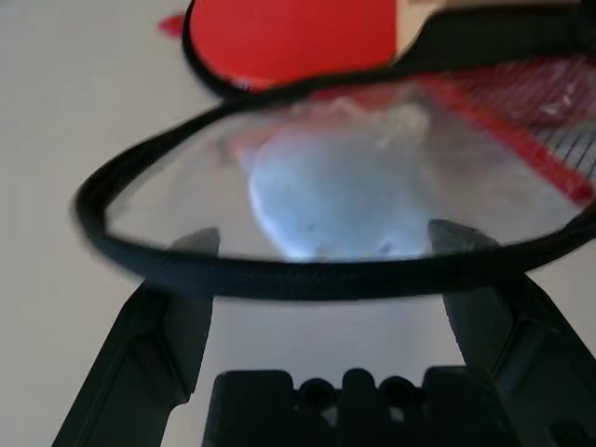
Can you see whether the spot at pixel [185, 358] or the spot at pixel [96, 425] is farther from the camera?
The spot at pixel [185, 358]
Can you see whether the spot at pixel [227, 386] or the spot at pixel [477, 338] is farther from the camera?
The spot at pixel [477, 338]
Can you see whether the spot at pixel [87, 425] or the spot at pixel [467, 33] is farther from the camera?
The spot at pixel [467, 33]
